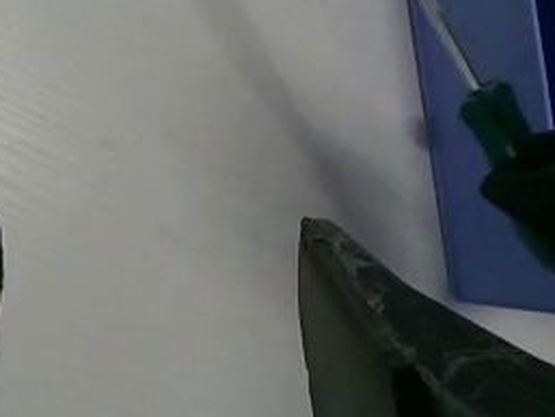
Question: In terms of distance to the camera, which is greater: the point at (x=314, y=100) or the point at (x=545, y=158)?
Answer: The point at (x=314, y=100).

Question: Estimate the camera's range to the point at (x=35, y=221). [centimeters]
Answer: 34.5 cm.

Question: Camera-to-point at (x=489, y=268) range? [centimeters]
Answer: 50.3 cm.

